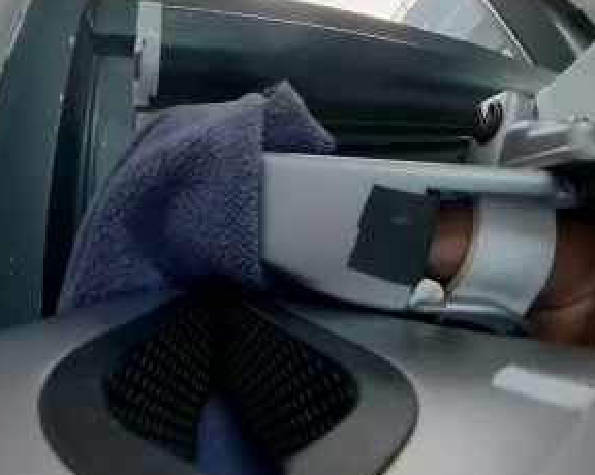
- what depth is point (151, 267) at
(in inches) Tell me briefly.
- The distance from the camera to point (151, 267) is 3.2 inches.
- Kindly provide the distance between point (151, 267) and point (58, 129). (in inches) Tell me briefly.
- Between point (151, 267) and point (58, 129), the distance is 2.7 inches.
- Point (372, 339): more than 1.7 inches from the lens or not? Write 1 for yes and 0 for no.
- 1
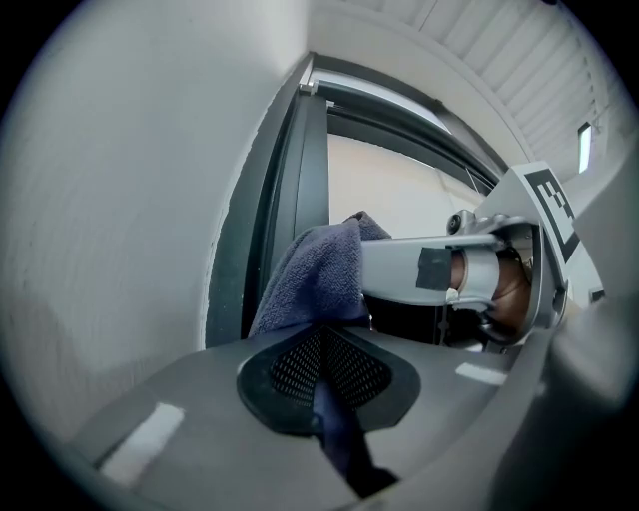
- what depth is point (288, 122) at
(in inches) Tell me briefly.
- The distance from the camera to point (288, 122) is 7.0 inches.
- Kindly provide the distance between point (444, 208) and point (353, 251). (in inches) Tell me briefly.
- Between point (444, 208) and point (353, 251), the distance is 16.2 inches.
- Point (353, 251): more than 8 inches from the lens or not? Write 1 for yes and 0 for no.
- 0
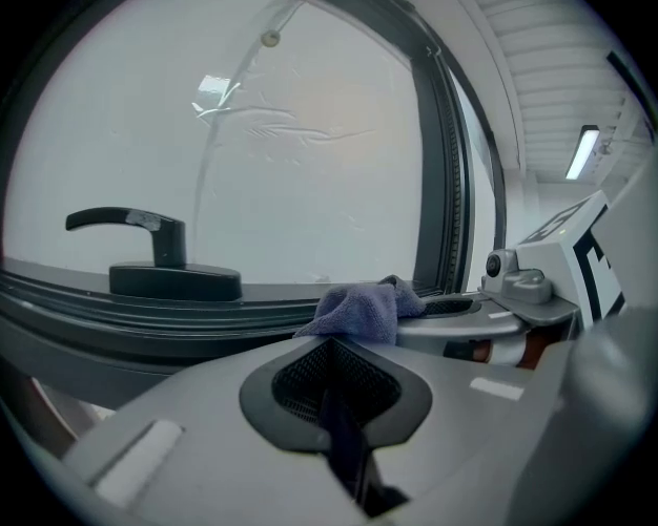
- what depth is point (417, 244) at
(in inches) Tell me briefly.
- The distance from the camera to point (417, 244) is 12.7 inches.
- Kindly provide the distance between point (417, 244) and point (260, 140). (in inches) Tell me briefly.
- Between point (417, 244) and point (260, 140), the distance is 13.5 inches.
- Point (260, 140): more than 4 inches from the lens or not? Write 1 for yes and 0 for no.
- 1
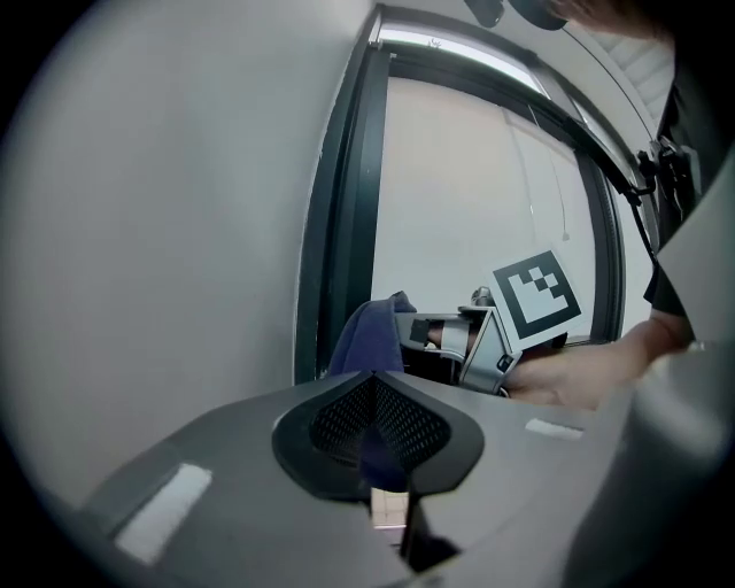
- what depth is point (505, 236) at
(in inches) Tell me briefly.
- The distance from the camera to point (505, 236) is 13.3 inches.
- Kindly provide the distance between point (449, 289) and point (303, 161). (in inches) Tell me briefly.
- Between point (449, 289) and point (303, 161), the distance is 13.3 inches.
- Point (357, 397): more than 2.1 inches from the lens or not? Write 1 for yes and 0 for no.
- 1
